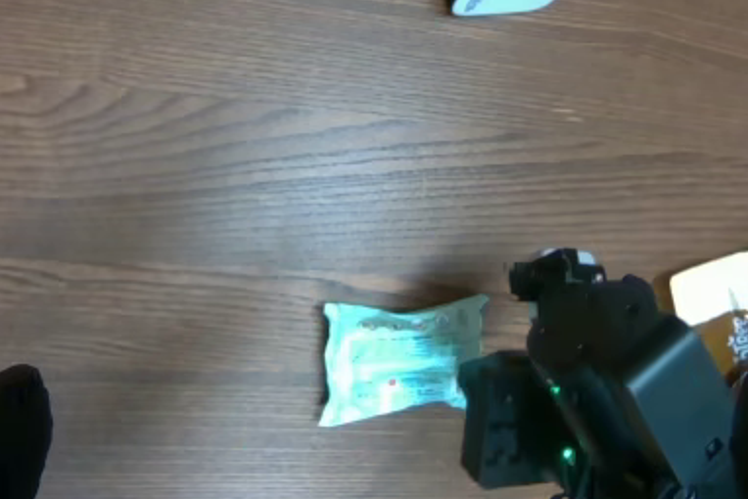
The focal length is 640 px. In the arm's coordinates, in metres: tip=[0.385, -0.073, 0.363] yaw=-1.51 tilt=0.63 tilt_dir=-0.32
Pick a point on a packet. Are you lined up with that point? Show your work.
Packet: pixel (396, 353)
Where the gripper would land if lowered straight down: (235, 288)
Offset right in the picture ≈ 0.116 m
Offset up in the picture ≈ -0.046 m
Picture right, in the arm's axes = (cos(yaw), sin(yaw)) = (cos(-1.51), sin(-1.51)) = (0.061, -0.998)
Picture up, in the arm's axes = (-sin(yaw), cos(yaw)) = (0.998, 0.061)
Move = offset right × picture right + offset up × picture up = 0.116 × (0.061, -0.998) + (-0.046) × (0.998, 0.061) = (-0.039, -0.119) m
Goal = tip + move = (0.385, -0.073) + (-0.039, -0.119) = (0.346, -0.192) m
Length of the move = √((-0.039)² + (-0.119)²) = 0.125 m
Lined up (within 0.02 m)? 0.125 ≥ 0.02, so no
